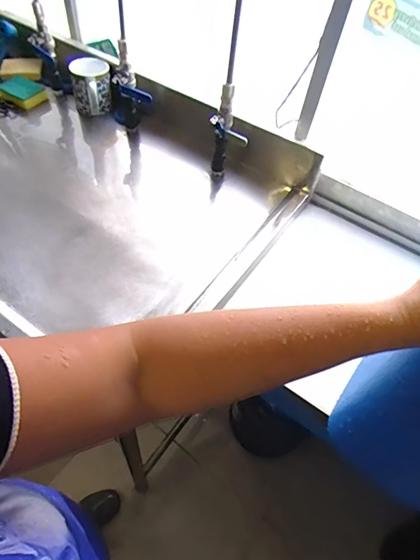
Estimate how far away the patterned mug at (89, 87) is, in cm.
81.5
